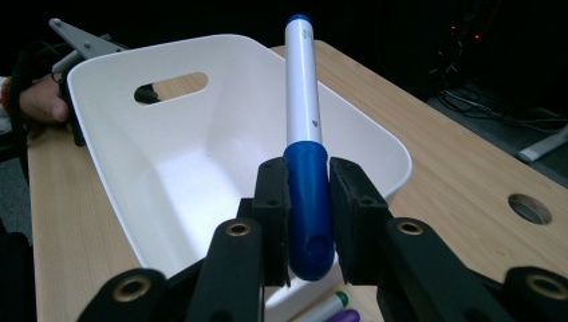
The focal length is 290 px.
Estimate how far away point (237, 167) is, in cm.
36.9
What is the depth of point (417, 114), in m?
0.499
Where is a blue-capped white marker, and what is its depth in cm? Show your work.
Position in the image: (304, 142)
Edges: (285, 149), (323, 147)
Size in pixels = √((323 − 285)² + (149 − 147)²) = 38 px
True size ≈ 1.7 cm
Distance = focal length × true size / size in pixels = 290 × 1.7 / 38 = 13.0 cm
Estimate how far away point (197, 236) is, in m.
0.299
